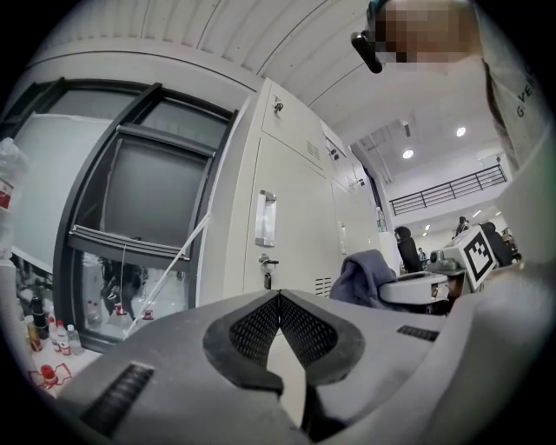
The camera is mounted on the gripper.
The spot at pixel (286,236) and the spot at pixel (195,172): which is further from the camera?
spot at pixel (195,172)
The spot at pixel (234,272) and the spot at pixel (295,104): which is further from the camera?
spot at pixel (295,104)
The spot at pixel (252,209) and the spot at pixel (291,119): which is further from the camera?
spot at pixel (291,119)
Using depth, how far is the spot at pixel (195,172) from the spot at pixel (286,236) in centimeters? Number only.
103.7
